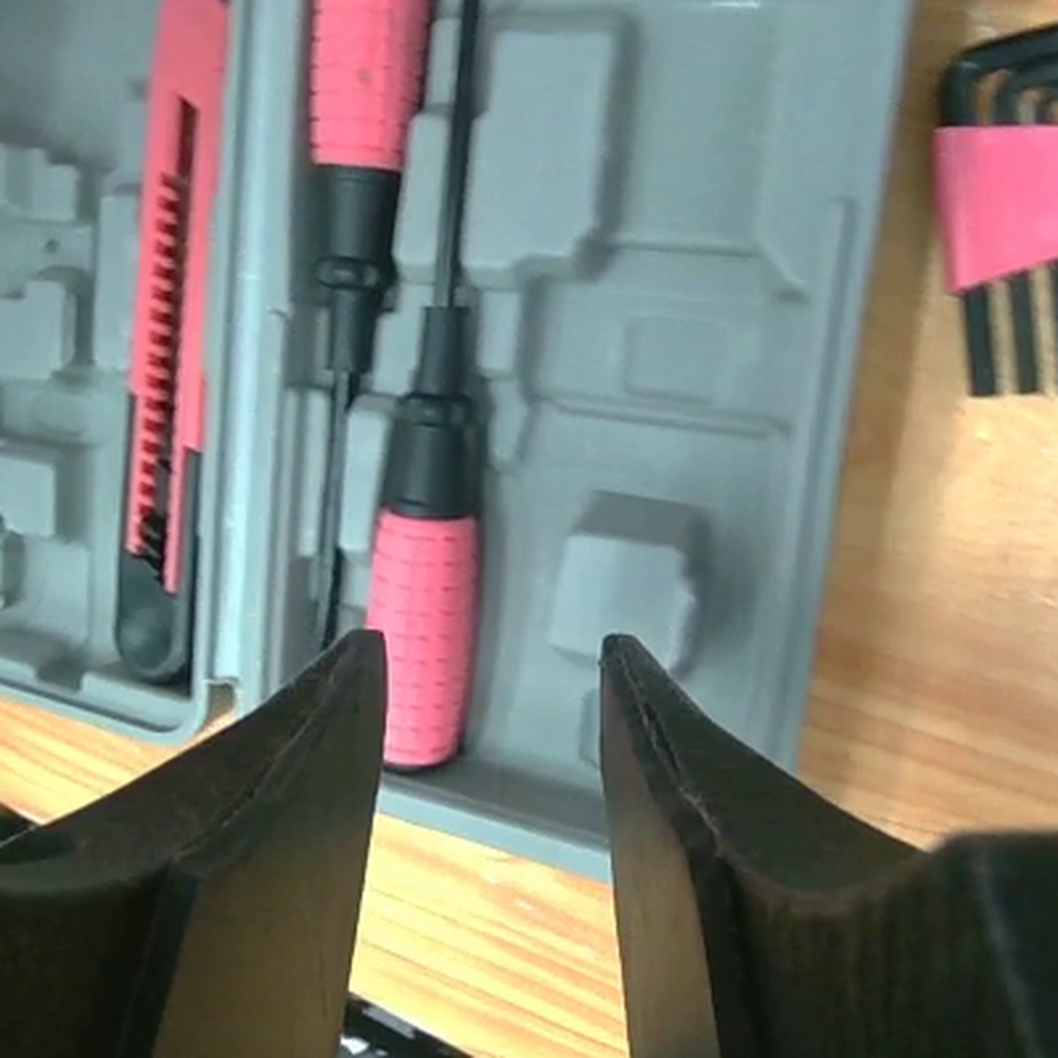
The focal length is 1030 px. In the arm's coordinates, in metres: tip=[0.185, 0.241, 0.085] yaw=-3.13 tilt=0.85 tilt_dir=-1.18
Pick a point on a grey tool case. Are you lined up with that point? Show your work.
Grey tool case: pixel (691, 56)
Spot straight below the gripper: (608, 606)
Offset right in the picture: about 0.013 m
Offset up in the picture: about 0.102 m
Picture right, in the arm's axes = (cos(yaw), sin(yaw)) = (cos(-3.13), sin(-3.13)) = (-1.000, -0.012)
Picture up, in the arm's axes = (-sin(yaw), cos(yaw)) = (0.012, -1.000)
Move = offset right * picture right + offset up * picture up = 0.013 * (-1.000, -0.012) + 0.102 * (0.012, -1.000) = (-0.012, -0.102) m
Goal = tip + move = (0.185, 0.241) + (-0.012, -0.102) = (0.173, 0.139) m
Distance to move = sqrt((-0.012)^2 + (-0.102)^2) = 0.103 m
Lined up (within 0.02 m)? 0.103 >= 0.02, so no
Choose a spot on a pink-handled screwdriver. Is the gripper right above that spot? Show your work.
Pink-handled screwdriver: pixel (421, 607)
Spot straight below the gripper: (608, 606)
Offset right in the picture: about -0.038 m
Offset up in the picture: about -0.003 m
Picture right, in the arm's axes = (cos(yaw), sin(yaw)) = (cos(-3.13), sin(-3.13)) = (-1.000, -0.012)
Picture up, in the arm's axes = (-sin(yaw), cos(yaw)) = (0.012, -1.000)
Move = offset right * picture right + offset up * picture up = -0.038 * (-1.000, -0.012) + (-0.003) * (0.012, -1.000) = (0.038, 0.003) m
Goal = tip + move = (0.185, 0.241) + (0.038, 0.003) = (0.223, 0.244) m
Distance to move = sqrt(0.038^2 + 0.003^2) = 0.038 m
Lined up (within 0.02 m)? 0.038 >= 0.02, so no
